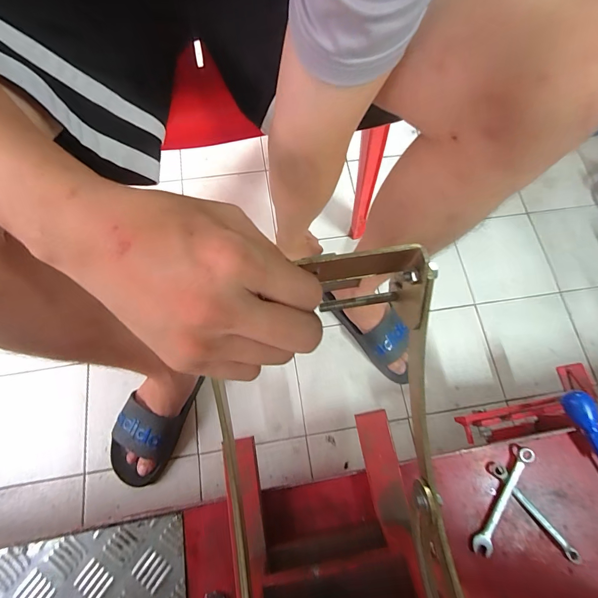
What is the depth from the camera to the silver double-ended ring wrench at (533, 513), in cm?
42.6
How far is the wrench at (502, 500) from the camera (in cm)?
42.9
